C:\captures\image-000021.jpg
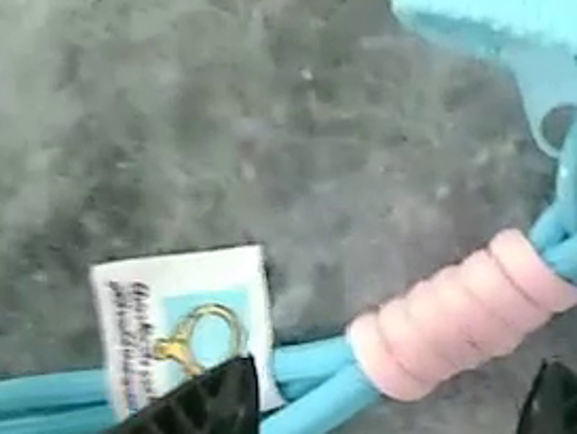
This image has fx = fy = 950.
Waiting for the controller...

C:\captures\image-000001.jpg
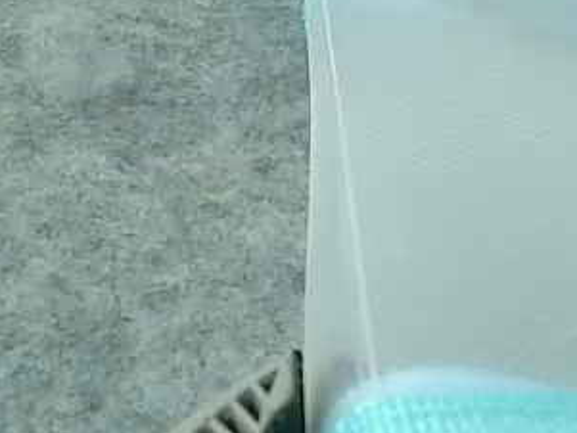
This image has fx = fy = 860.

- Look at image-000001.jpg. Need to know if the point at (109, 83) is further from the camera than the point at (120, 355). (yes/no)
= yes
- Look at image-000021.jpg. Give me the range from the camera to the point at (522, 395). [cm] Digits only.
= 14.9
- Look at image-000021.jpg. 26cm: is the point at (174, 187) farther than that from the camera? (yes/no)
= no
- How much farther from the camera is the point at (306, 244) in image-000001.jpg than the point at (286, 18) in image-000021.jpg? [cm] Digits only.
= 6.4
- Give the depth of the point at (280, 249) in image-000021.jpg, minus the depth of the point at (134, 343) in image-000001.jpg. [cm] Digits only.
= -4.9
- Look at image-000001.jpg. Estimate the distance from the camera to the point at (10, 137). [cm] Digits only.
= 24.0
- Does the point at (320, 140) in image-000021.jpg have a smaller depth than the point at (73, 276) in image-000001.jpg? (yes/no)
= yes
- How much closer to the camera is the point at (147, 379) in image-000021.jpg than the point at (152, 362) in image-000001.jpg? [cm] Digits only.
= 3.9
